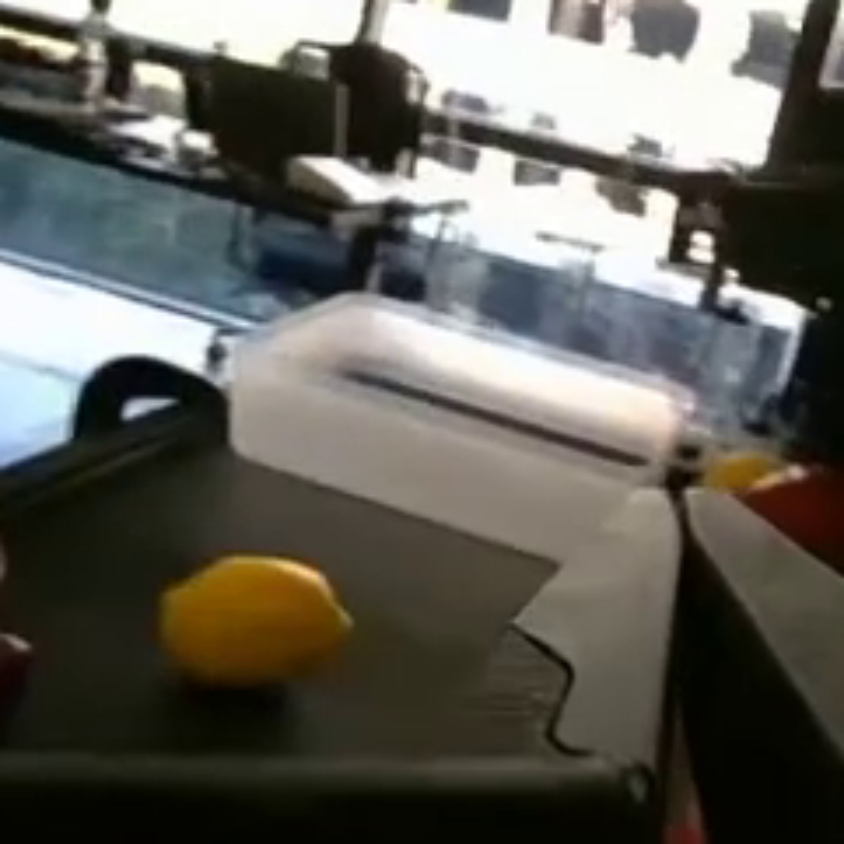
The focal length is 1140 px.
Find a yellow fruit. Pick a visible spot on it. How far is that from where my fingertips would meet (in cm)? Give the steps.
Where the fingertips would meet: pixel (665, 550), depth ~ 11.0 cm
Yellow fruit: pixel (257, 625), depth ~ 42.1 cm
Ahead = object depth - fingertip depth = 42.1 - 11.0 = 31.1 cm
Right of the fingertips ~ -12.3 cm
Down from the fingertips ~ 8.2 cm
Straight-line distance = sqrt(ahead**2 + right**2 + down**2) = sqrt(31.1**2 + (-12.3)**2 + 8.2**2) = 34.4 cm
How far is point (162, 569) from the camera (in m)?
0.514
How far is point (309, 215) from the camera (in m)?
2.168
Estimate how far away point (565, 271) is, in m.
3.383
